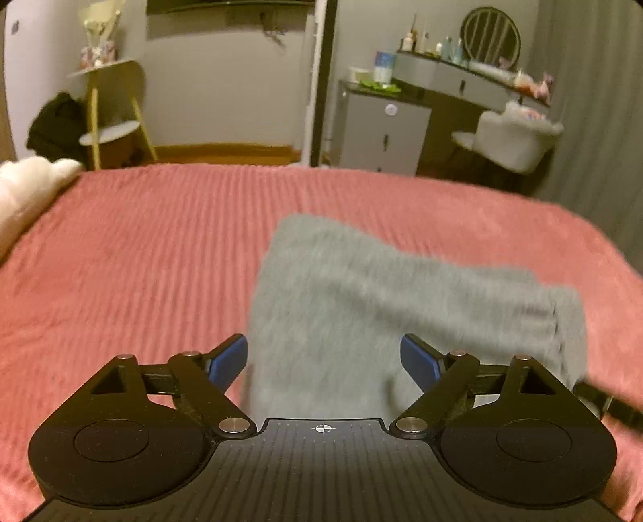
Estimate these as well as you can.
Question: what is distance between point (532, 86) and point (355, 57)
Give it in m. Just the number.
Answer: 1.062

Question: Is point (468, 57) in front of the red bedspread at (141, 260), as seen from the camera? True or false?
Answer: False

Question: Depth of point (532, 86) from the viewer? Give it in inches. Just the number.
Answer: 48.8

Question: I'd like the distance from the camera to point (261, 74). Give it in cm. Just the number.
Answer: 147.4

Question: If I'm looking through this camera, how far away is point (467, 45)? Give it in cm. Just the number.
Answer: 126.7

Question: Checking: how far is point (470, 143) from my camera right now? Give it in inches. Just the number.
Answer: 51.0

